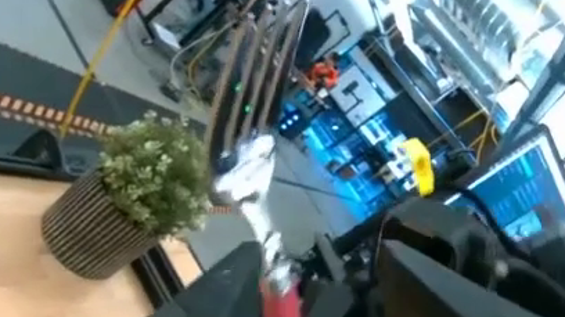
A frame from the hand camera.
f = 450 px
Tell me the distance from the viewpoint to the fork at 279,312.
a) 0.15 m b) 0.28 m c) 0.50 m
a
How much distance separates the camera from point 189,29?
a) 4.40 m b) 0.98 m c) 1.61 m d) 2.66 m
a
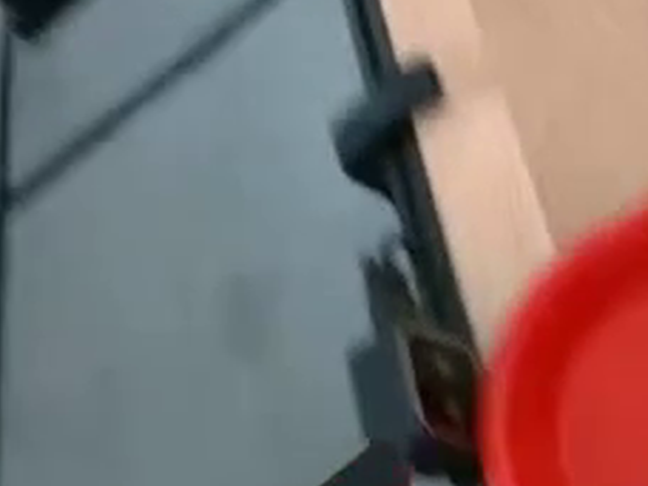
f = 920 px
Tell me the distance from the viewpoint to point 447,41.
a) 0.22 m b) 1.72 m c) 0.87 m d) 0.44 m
d
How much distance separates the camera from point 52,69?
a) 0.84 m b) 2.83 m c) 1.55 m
b
